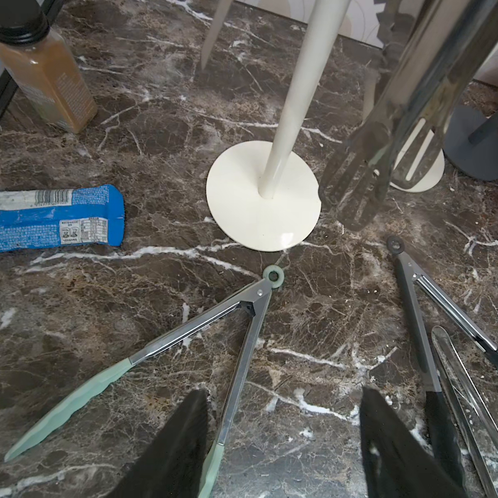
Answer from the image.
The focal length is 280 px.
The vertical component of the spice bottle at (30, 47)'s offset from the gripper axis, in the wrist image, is 123 mm up.
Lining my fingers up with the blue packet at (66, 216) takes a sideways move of 206 mm left.
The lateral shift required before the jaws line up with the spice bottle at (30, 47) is 207 mm left.
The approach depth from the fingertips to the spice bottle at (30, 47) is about 212 mm.
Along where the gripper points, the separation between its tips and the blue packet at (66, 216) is 187 mm.
